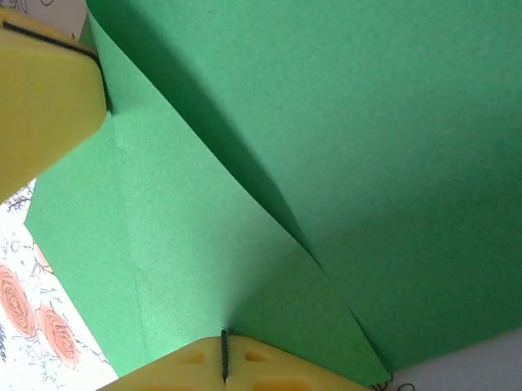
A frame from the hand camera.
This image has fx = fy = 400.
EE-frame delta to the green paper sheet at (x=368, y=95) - 2.0 centimetres to the right, 6.2 centimetres up and 1.1 centimetres back.
